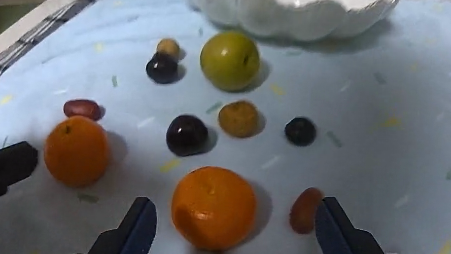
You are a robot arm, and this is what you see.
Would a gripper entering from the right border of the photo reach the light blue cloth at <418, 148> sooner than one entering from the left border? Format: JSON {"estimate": "yes"}
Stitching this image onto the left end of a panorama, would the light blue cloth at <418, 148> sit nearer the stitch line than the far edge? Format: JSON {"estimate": "yes"}
